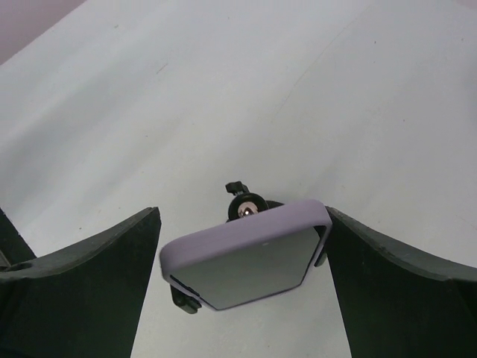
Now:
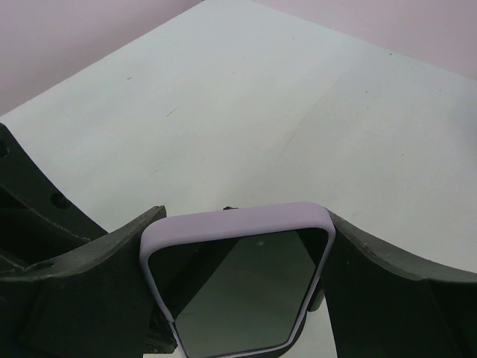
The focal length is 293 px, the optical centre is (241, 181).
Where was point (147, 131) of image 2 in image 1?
[137, 91]
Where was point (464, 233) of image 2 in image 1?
[452, 210]
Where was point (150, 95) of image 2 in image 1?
[140, 47]
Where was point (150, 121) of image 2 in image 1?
[141, 78]
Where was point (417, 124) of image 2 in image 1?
[427, 84]
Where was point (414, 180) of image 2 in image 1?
[412, 152]
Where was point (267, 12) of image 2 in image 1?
out of view
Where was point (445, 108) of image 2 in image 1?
[464, 64]
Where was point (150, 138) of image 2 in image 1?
[141, 98]
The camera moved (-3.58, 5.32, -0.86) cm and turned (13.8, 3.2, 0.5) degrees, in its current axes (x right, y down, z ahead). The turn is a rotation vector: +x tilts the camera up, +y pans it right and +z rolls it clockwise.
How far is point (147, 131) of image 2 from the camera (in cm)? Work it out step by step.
Match in image 1: (137, 91)
Lens distortion: small
Without the rotation = (137, 91) rotated by (-13.8, -3.2, -0.5) degrees = (123, 164)
Shift in y = 164 − 131 = 33 px
Pixels from centre = 164 − 181 = -17 px
Depth = (focal length × move down − pixels from centre × move ahead) ÷ shift = (293 × 5.32 − (-17) × (-0.86)) ÷ 33 = (1558.76 − 14.62) ÷ 33 = 1544.14 ÷ 33 = 46.8 cm
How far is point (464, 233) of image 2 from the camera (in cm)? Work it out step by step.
Match in image 1: (452, 210)
Lens distortion: small
Without the rotation = (452, 210) rotated by (-13.8, -3.2, -0.5) degrees = (439, 280)
Shift in y = 280 − 233 = 47 px
Pixels from centre = 280 − 181 = 99 px
Depth = (focal length × move down − pixels from centre × move ahead) ÷ shift = (293 × 5.32 − 99 × (-0.86)) ÷ 47 = (1558.76 − (-85.14)) ÷ 47 = 1643.9 ÷ 47 = 35.0 cm
